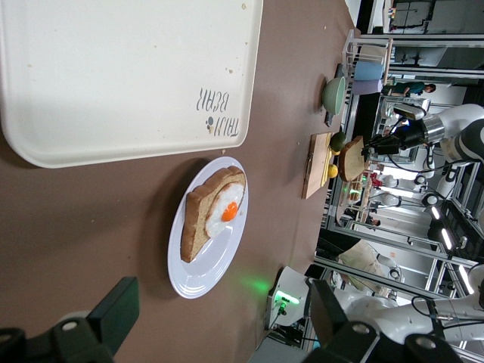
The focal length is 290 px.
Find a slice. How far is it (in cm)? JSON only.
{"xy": [202, 200], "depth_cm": 36.4}
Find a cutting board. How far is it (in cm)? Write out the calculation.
Pixel: (318, 160)
Endpoints: (312, 193), (323, 133)
Size in the image = √((323 − 312)² + (193 − 133)²) = 61 px
Physical size ≈ 23.7 cm
Depth = focal length × physical size ÷ size in the image = 290 × 23.7 ÷ 61 = 112.7 cm
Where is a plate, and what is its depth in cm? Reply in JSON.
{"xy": [192, 279], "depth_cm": 43.1}
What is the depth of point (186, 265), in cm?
41.8
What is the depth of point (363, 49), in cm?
121.8
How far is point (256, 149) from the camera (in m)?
0.612
